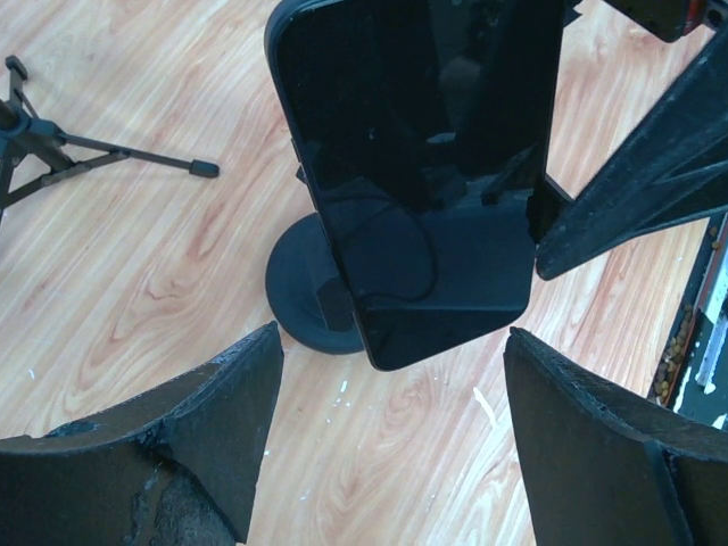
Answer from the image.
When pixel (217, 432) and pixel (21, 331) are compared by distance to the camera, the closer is pixel (217, 432).
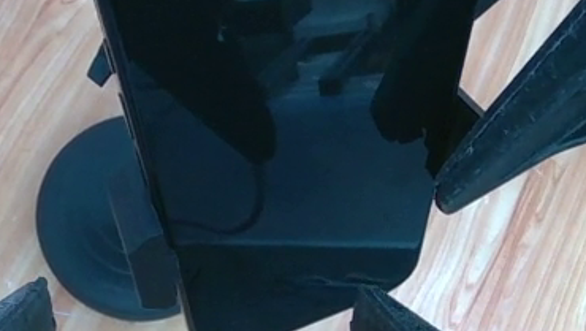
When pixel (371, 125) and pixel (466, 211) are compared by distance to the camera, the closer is pixel (371, 125).
